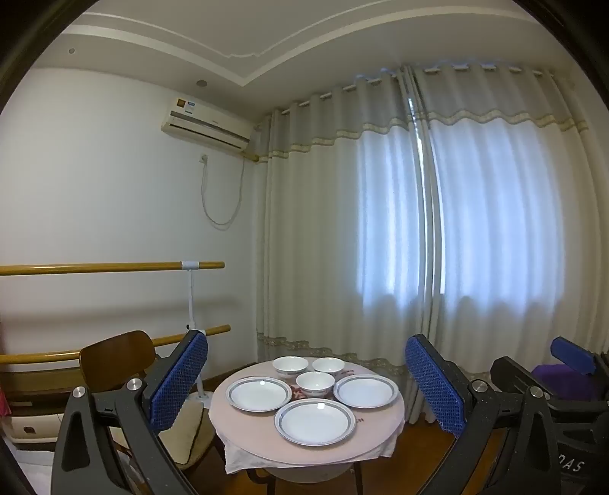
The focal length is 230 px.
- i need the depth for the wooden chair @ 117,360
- Depth: 75.9cm.
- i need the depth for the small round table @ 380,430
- Depth: 48.3cm.
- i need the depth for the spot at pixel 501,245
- Depth: 101.3cm.
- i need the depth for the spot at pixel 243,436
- Depth: 45.9cm.
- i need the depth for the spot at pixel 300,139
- Depth: 181.6cm.
